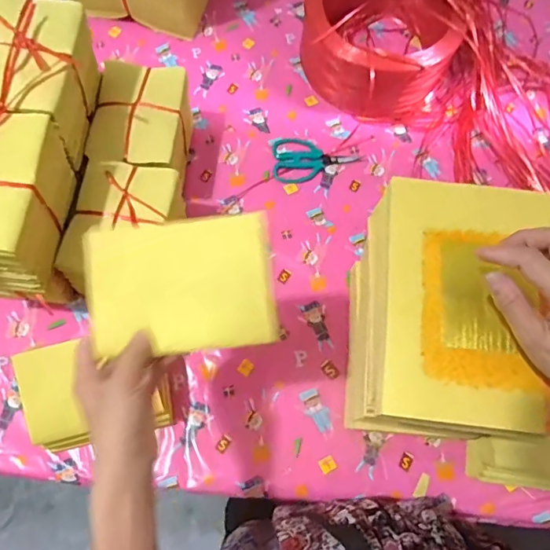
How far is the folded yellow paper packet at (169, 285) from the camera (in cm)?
41.2
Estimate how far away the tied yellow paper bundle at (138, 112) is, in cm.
72.1
